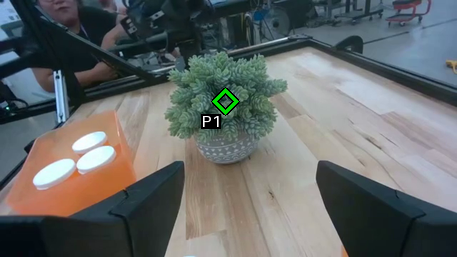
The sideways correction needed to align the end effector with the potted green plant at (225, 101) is 1.5 cm to the left.
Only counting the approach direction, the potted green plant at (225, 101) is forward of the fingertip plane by 16.6 cm.
